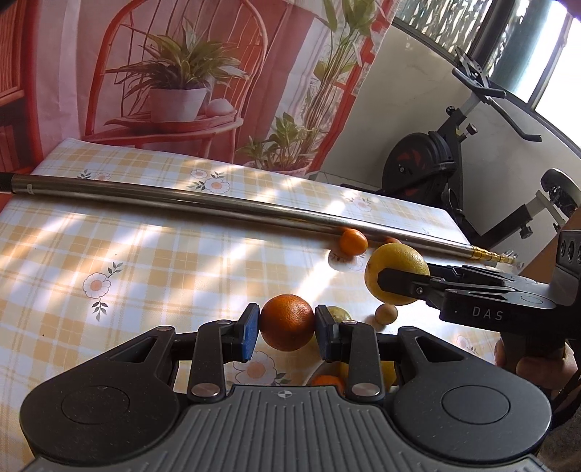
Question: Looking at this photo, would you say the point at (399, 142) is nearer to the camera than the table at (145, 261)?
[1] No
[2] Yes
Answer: 1

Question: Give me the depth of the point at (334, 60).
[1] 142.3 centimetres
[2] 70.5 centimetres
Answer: 2

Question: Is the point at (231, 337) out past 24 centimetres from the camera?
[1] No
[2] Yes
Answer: 1

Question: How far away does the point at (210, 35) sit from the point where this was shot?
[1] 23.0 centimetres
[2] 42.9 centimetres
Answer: 2

